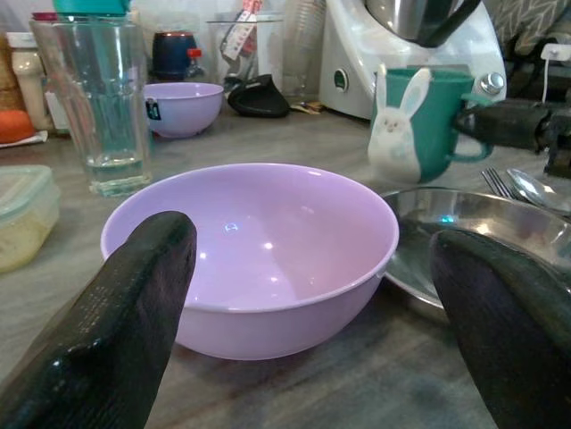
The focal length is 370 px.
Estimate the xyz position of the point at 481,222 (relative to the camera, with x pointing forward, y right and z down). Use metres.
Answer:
(0.276, 0.147, 0.006)

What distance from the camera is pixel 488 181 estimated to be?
1.242 feet

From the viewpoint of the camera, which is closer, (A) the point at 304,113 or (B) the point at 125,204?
(B) the point at 125,204

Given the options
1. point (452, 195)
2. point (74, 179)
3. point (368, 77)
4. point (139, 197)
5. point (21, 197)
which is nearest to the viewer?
point (139, 197)

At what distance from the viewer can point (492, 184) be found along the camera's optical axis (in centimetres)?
37.3

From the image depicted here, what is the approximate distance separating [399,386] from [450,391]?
0.023 m

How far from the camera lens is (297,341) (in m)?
0.147

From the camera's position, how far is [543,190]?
1.177 feet

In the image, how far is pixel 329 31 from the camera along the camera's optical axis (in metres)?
0.588

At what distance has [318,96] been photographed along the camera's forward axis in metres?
0.713

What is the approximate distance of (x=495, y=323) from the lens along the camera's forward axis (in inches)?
2.86

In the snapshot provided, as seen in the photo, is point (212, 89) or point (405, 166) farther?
point (212, 89)

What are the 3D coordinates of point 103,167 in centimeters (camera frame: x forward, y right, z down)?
(33.6, -17.1, -4.3)

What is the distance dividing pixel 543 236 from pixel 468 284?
0.217 m

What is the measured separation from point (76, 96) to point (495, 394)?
0.343 meters

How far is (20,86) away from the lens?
0.496 meters

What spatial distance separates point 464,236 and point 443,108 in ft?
0.717

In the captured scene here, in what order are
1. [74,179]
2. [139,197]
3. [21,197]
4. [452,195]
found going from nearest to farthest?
[139,197] → [21,197] → [452,195] → [74,179]

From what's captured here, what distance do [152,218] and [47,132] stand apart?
53.5 centimetres

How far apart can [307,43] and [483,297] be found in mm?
696

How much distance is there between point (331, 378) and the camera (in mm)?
169

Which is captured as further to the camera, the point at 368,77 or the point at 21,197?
the point at 368,77

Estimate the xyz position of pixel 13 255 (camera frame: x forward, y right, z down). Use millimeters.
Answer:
(236, -179, 26)
